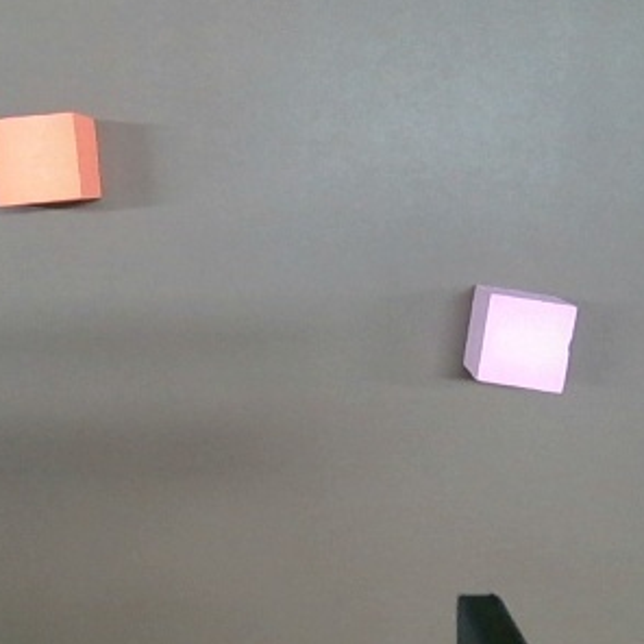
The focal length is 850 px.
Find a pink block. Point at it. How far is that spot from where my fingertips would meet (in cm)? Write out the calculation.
Where the fingertips would meet: at (213, 608), depth ≈ 16.4 cm
Pink block: at (521, 331), depth ≈ 57.3 cm
Forward = object depth - fingertip depth = 57.3 - 16.4 = 40.9 cm
Right of the fingertips ≈ 18.3 cm
Down from the fingertips ≈ -3.9 cm
Straight-line distance = sqrt(forward^2 + right^2 + down^2) = sqrt(40.9^2 + 18.3^2 + (-3.9)^2) = 45.0 cm
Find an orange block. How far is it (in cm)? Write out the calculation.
Position in the image: (42, 157)
Opposite edges: (40, 116), (48, 203)
Span in the image = sqrt((48 - 40)^2 + (203 - 116)^2) = 87 px
Real span ≈ 5.9 cm
Distance from the camera = focal length * real span / span in the image = 850 * 5.9 / 87 = 57.6 cm
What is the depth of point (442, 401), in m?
0.642
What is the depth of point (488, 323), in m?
0.575
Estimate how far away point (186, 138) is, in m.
0.629
